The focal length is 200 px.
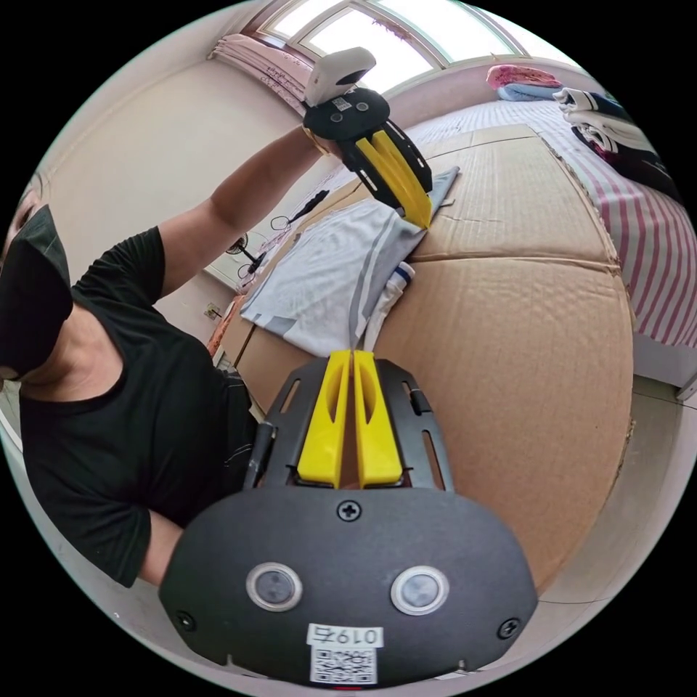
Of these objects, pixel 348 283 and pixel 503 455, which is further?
pixel 348 283

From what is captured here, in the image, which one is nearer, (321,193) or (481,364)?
(481,364)

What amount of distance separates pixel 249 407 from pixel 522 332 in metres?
0.55

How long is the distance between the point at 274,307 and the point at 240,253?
5.784 ft

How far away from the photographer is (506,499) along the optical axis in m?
0.11

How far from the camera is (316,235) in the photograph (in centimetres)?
73.9

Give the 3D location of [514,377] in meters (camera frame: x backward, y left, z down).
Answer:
(-0.153, -0.152, 0.024)

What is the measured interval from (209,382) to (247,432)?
144mm

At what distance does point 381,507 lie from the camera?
46 mm

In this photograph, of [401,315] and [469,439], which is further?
[401,315]

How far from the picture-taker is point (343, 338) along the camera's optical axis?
32.5cm

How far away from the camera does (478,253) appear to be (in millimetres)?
228

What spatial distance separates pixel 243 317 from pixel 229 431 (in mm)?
661

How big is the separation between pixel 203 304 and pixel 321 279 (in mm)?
2128

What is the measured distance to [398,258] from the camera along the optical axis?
0.973 feet

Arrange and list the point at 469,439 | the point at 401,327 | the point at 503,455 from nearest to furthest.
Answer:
the point at 503,455 → the point at 469,439 → the point at 401,327

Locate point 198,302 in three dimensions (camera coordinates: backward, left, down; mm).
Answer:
(-1829, 1693, -549)

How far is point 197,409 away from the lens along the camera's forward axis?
32.1 centimetres

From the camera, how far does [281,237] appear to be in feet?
5.40

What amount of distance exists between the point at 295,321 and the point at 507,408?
0.44 meters

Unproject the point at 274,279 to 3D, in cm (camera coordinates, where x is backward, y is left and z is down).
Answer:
(-83.0, 34.5, -32.4)

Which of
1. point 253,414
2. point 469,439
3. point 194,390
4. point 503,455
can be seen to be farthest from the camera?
point 253,414

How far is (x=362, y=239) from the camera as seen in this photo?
450 mm
